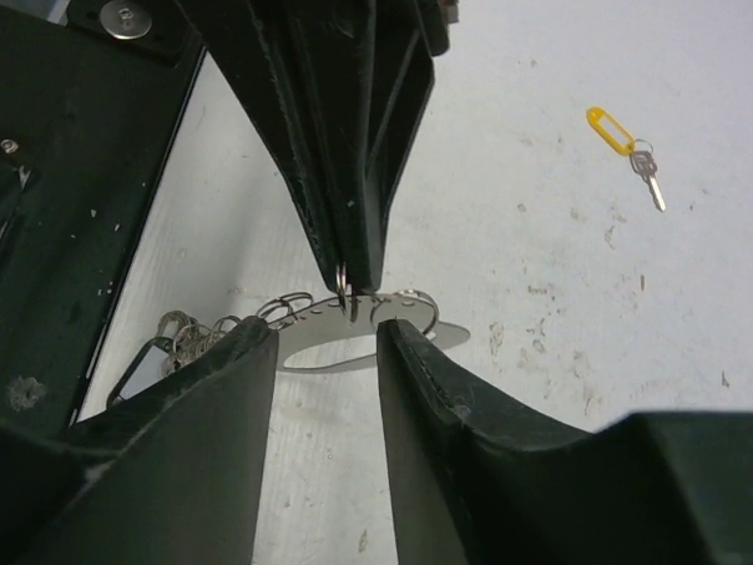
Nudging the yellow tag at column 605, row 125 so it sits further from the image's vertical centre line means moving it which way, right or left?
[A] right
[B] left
A
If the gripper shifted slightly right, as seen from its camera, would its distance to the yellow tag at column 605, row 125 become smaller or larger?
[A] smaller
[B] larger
A
